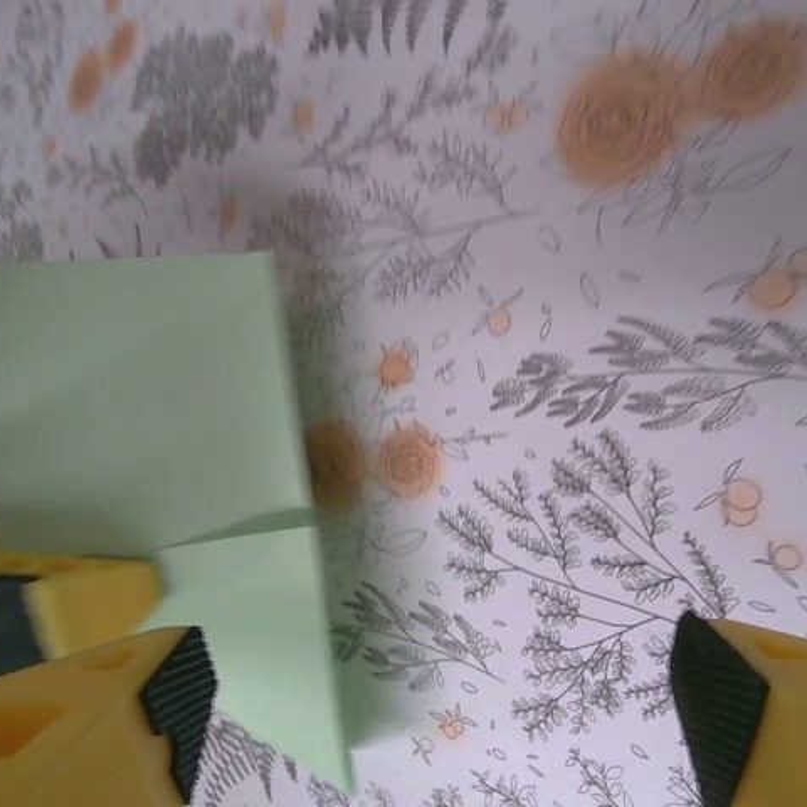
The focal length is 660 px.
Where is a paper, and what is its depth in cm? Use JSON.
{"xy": [131, 379], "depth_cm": 21.8}
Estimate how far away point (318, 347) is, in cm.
28.8
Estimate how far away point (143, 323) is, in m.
0.22
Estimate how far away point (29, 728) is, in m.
0.07
